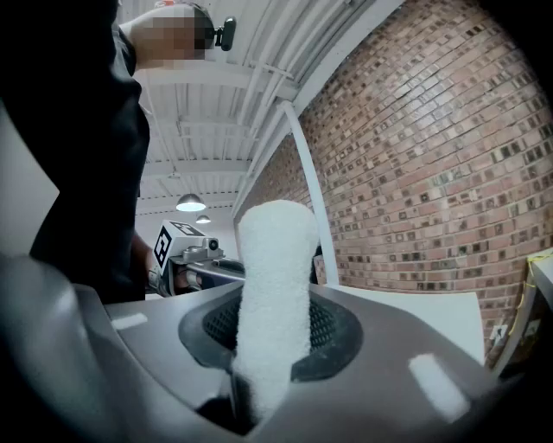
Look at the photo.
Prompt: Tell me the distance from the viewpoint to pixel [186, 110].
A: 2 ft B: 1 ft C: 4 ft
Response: C: 4 ft

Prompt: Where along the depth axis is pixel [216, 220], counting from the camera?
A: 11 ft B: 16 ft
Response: B: 16 ft

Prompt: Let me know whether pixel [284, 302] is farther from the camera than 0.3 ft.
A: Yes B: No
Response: B: No

